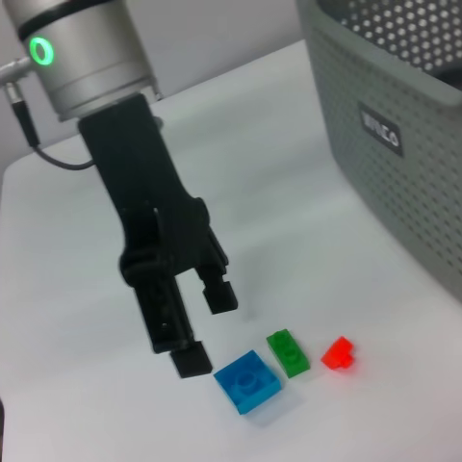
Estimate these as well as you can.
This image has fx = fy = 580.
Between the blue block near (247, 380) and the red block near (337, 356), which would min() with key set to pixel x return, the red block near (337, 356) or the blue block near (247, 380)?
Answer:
the blue block
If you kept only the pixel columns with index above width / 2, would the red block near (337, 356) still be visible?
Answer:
yes
